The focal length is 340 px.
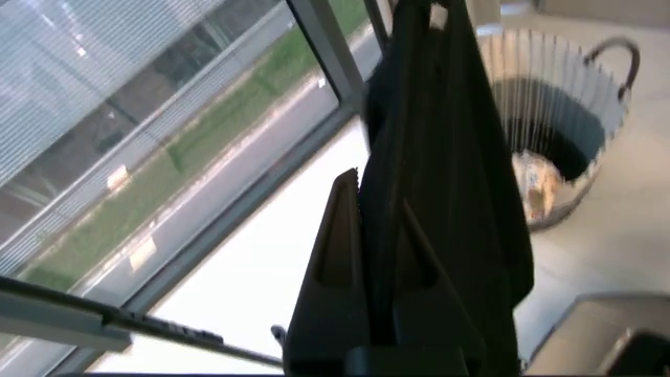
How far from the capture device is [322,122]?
58.98 inches
